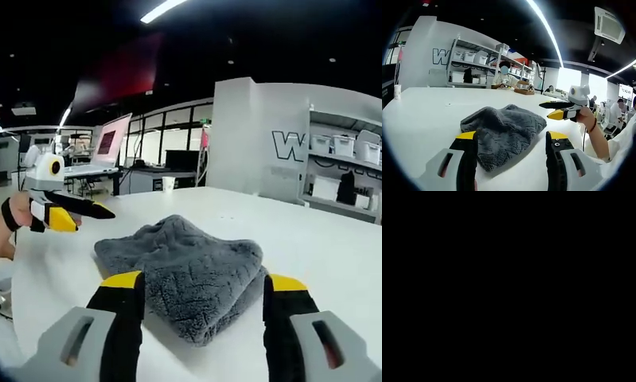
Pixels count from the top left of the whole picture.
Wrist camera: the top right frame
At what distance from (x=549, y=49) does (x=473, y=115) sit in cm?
436.3

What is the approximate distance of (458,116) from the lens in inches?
11.12

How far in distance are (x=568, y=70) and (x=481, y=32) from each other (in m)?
5.259

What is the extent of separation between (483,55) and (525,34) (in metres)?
1.932

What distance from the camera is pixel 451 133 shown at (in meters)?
0.180

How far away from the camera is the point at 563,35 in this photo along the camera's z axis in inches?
79.20

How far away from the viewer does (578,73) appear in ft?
12.775

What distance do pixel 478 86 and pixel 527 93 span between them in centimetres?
173.3

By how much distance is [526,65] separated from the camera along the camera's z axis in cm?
459.8

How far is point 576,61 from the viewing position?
3.337 m

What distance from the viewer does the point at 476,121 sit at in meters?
0.200

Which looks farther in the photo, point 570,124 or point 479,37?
point 479,37

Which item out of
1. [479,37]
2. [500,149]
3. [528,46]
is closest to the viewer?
[500,149]

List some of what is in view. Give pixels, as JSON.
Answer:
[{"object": "white table", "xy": [421, 115]}]

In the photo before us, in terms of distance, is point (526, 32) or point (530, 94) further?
point (526, 32)

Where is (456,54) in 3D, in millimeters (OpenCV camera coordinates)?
(-1435, -1073, 1673)

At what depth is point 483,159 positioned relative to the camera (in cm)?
10.6

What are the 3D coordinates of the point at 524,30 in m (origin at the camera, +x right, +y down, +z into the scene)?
(0.509, -2.403, 2.364)
